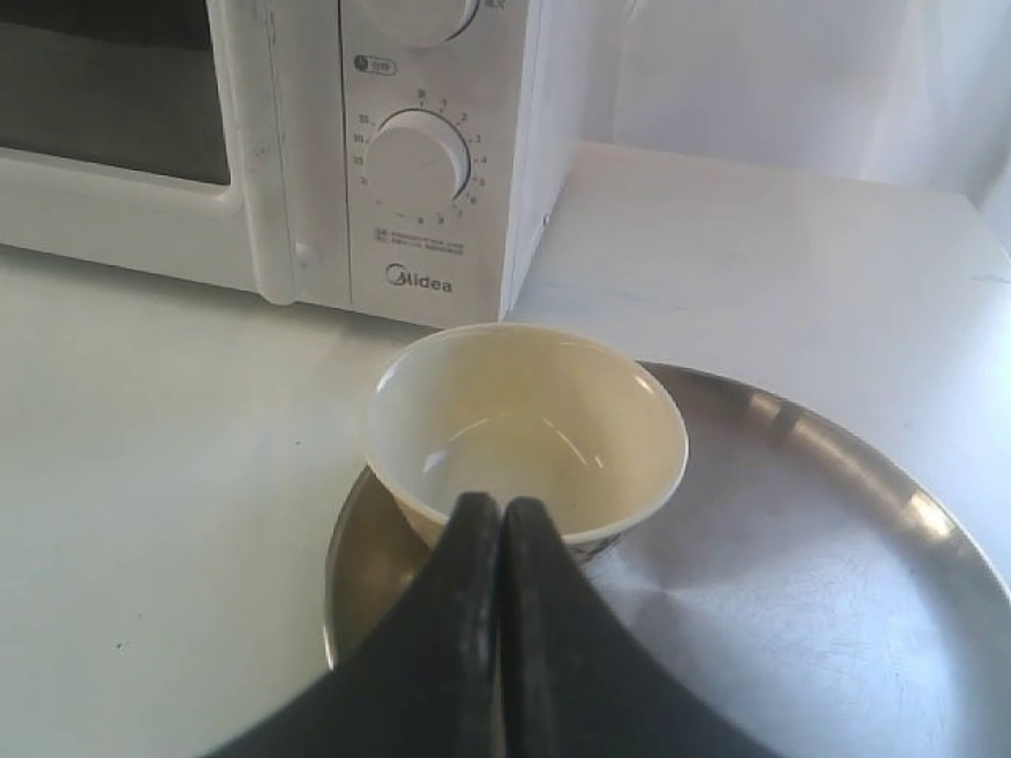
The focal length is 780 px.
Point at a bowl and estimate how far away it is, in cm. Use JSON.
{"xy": [511, 411], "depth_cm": 36.7}
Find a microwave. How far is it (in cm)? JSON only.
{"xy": [364, 157], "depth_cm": 36.4}
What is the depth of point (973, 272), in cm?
56.9
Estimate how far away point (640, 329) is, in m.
0.47
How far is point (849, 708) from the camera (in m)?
0.27
